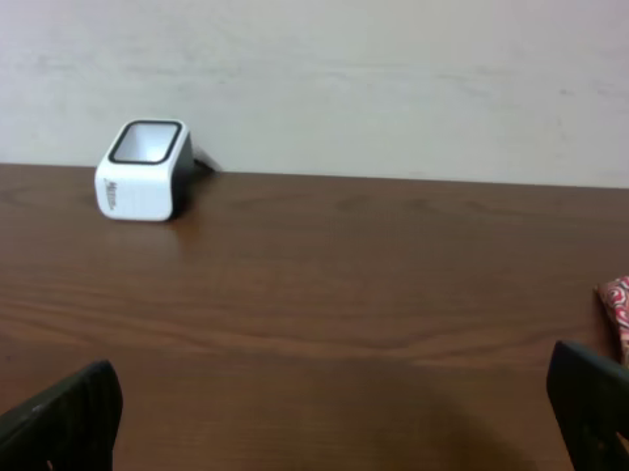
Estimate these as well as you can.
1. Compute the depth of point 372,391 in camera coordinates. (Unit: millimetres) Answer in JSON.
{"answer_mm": 298}
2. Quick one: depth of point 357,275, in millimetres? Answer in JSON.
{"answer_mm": 415}
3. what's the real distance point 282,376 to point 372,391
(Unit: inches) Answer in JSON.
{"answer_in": 2.6}
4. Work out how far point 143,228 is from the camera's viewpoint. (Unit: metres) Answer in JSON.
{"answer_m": 0.484}
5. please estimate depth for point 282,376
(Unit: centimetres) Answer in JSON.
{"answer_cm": 30.9}
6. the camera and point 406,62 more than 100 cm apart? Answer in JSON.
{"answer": false}
